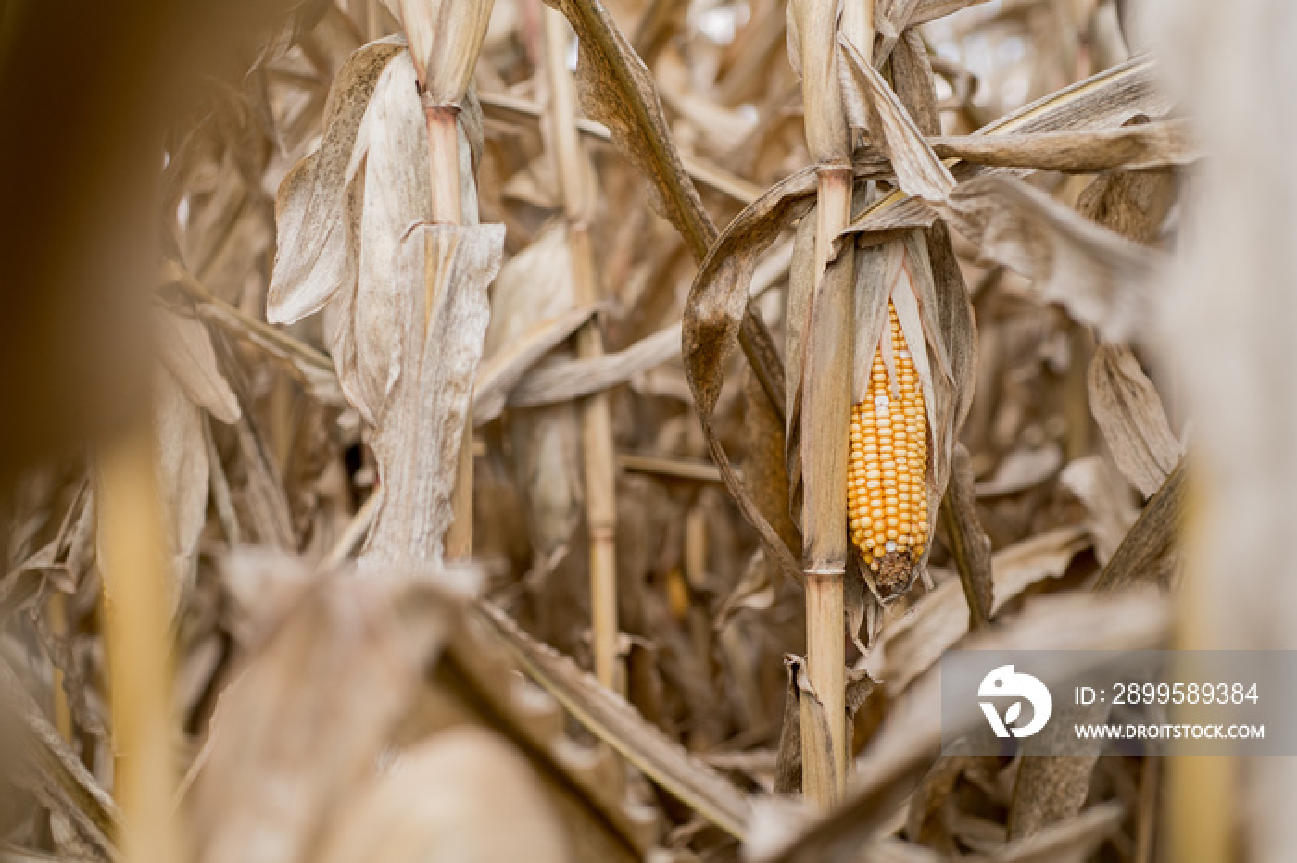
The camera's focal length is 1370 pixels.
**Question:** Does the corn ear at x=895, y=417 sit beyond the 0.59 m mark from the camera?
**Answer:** Yes

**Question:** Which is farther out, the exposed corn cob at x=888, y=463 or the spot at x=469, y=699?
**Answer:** exposed corn cob at x=888, y=463

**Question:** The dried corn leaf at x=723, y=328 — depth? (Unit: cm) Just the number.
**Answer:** 81.7

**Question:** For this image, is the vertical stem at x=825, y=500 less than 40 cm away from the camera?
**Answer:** No

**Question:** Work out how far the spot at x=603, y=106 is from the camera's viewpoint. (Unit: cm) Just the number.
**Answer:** 83.2

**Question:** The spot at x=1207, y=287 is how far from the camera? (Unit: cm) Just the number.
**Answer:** 54.3

